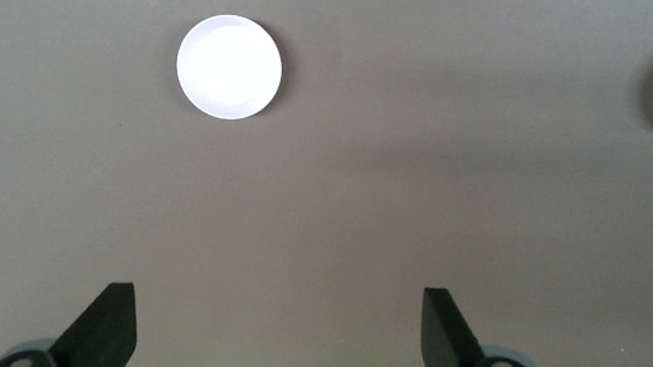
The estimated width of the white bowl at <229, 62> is 0.12 m.
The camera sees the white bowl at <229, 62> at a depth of 0.59 m.
